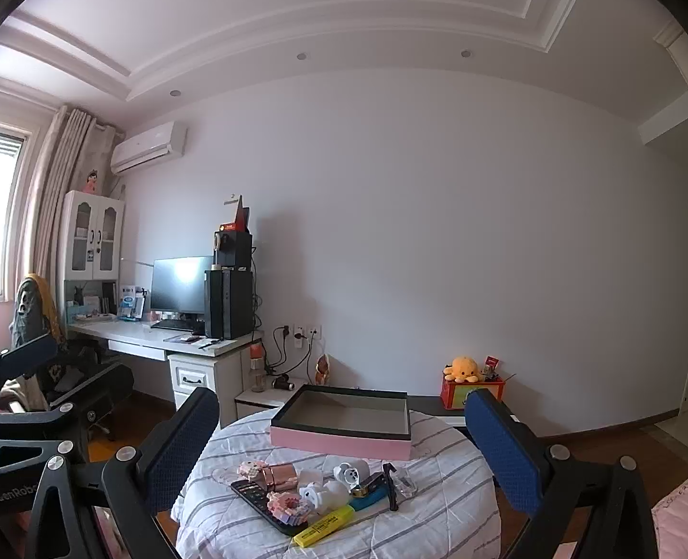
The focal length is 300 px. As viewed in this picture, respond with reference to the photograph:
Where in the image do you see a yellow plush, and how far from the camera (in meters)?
[464,369], 1.360 meters

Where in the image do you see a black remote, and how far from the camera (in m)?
(257, 498), 0.327 m

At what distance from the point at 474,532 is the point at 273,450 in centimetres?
39.4

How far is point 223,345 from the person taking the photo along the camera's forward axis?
1296 mm

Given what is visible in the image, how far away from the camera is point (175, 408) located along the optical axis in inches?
72.62

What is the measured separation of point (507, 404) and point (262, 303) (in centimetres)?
163.1

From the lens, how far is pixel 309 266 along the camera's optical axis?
5.590 ft

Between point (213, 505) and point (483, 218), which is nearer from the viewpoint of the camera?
point (213, 505)

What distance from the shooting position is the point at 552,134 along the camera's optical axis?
149.2 centimetres

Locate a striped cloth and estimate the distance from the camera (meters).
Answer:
[394, 549], 0.246 meters

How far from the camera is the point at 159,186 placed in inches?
76.43

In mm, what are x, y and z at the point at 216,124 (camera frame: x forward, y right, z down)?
(1881, -953, -1210)

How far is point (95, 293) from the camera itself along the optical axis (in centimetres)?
183.6

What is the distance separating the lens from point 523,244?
1518 mm

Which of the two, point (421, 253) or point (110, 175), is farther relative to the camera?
point (110, 175)

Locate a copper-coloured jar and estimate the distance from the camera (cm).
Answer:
[281,477], 36.7 cm

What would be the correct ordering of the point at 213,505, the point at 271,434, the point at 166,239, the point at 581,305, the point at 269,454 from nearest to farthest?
the point at 213,505, the point at 269,454, the point at 271,434, the point at 581,305, the point at 166,239

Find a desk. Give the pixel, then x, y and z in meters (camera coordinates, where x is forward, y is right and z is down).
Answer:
[160, 336], at (1.401, -1.030, 0.300)

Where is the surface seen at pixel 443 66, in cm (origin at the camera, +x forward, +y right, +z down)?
(156.3, 68.6, -149.6)

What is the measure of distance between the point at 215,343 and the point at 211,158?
4.482ft

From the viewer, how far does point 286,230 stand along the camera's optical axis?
173.8 cm

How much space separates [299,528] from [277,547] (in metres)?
0.043

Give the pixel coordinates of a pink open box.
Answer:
[346, 422]
